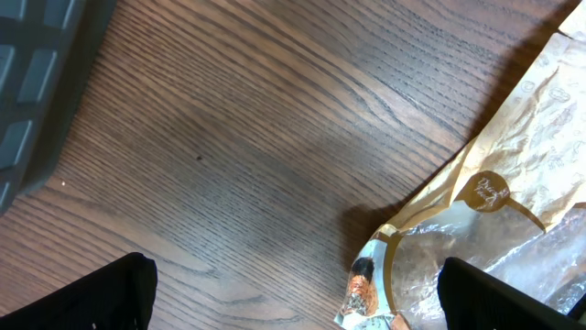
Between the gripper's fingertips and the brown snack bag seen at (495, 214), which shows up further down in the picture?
the gripper's fingertips
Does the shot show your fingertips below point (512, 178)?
yes
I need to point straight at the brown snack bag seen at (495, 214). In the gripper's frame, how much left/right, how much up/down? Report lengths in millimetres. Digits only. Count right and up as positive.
[110, -22]
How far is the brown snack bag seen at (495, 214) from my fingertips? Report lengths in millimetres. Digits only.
127
